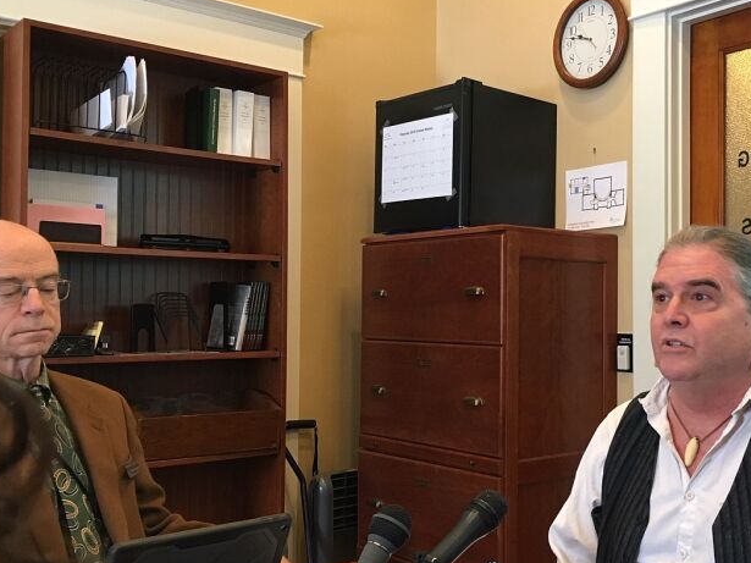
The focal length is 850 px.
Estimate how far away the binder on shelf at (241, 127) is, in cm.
304.9
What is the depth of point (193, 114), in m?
3.047
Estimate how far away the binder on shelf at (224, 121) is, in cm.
301.8
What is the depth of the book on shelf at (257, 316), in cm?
304.3
